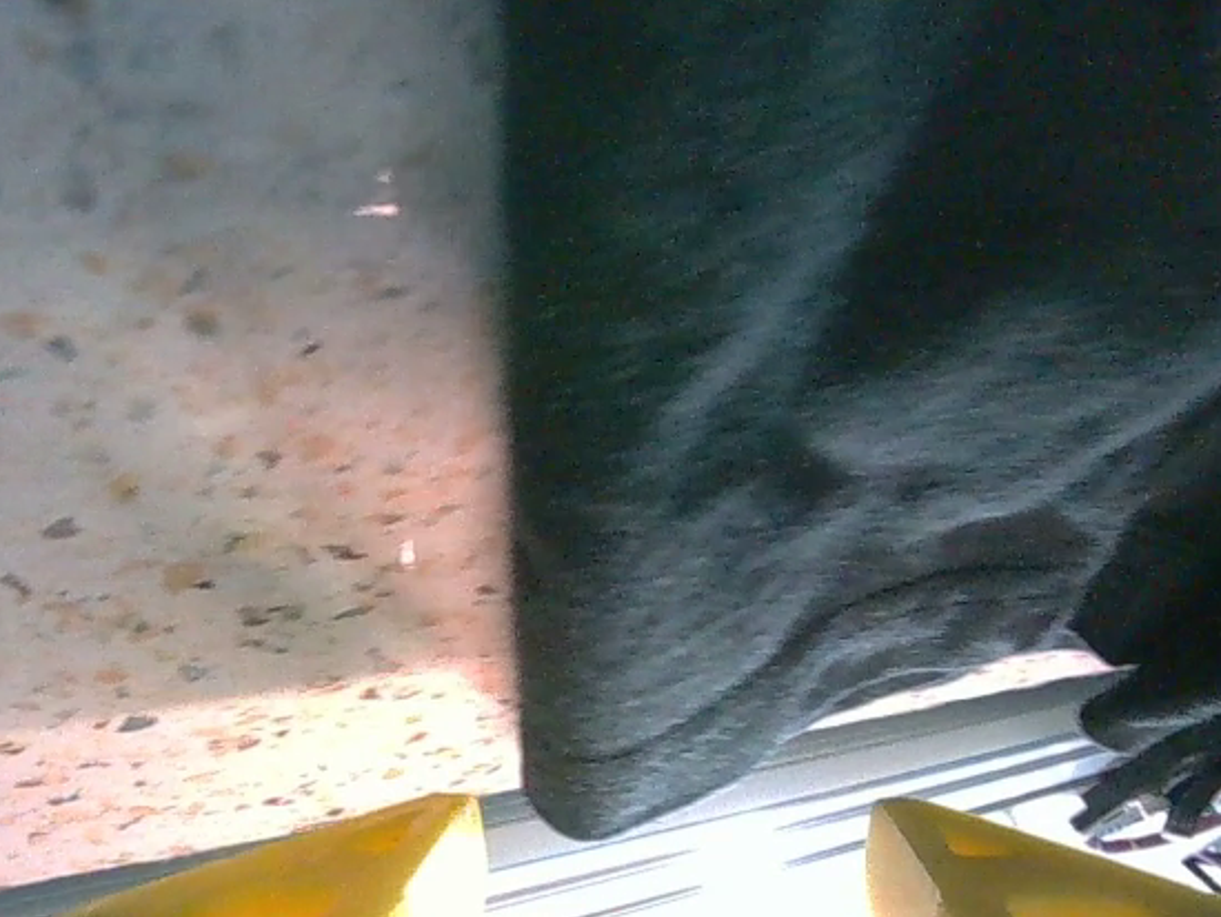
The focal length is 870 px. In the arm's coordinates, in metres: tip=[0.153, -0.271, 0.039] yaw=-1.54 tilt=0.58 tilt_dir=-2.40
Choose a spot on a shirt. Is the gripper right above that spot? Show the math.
Shirt: pixel (618, 744)
Where the gripper would land: (634, 743)
Gap right in the picture ≈ -0.002 m
Gap up in the picture ≈ 0.001 m
Picture right, in the arm's axes = (cos(yaw), sin(yaw)) = (cos(-1.54), sin(-1.54)) = (0.031, -1.000)
Picture up, in the arm's axes = (-sin(yaw), cos(yaw)) = (1.000, 0.031)
Move = gap right * picture right + gap up * picture up = -0.002 * (0.031, -1.000) + 0.001 * (1.000, 0.031) = (0.001, 0.002) m
New position = tip + move = (0.153, -0.271) + (0.001, 0.002) = (0.154, -0.269) m
Length of the move = sqrt(0.001^2 + 0.002^2) = 0.002 m
Lined up (within 0.02 m)? 0.002 < 0.02, so yes
